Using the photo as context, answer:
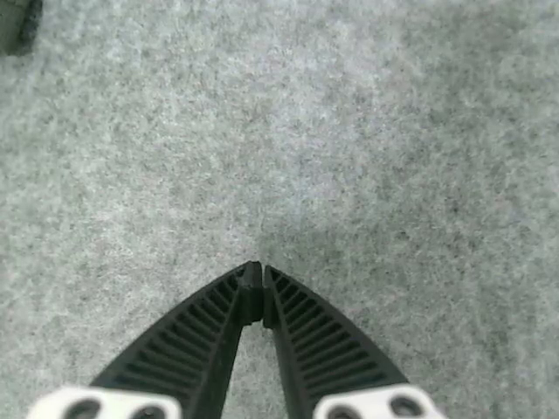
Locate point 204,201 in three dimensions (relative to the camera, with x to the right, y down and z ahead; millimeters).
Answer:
(-29, -3, 139)

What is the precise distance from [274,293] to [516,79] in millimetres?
111

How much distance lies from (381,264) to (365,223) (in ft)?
0.05

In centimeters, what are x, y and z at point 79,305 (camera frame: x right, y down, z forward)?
(-7.3, 3.4, 13.9)

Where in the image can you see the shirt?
[13, 21]

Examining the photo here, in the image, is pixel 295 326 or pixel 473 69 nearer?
pixel 295 326

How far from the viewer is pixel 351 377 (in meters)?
0.08

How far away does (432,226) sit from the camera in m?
0.13

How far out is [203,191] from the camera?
0.14 metres

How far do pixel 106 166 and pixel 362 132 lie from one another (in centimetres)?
9.3

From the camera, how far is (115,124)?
0.470ft

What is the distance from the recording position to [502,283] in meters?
0.13

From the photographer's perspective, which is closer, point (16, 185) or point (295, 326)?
point (295, 326)

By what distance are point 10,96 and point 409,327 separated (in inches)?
6.52

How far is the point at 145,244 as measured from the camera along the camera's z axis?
139mm

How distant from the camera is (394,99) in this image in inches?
5.45

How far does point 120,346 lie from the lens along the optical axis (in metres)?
0.14
